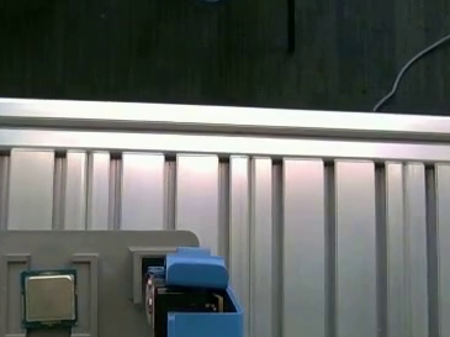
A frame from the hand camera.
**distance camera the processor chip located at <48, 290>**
about 32.1 cm

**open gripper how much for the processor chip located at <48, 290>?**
about 3.4 cm

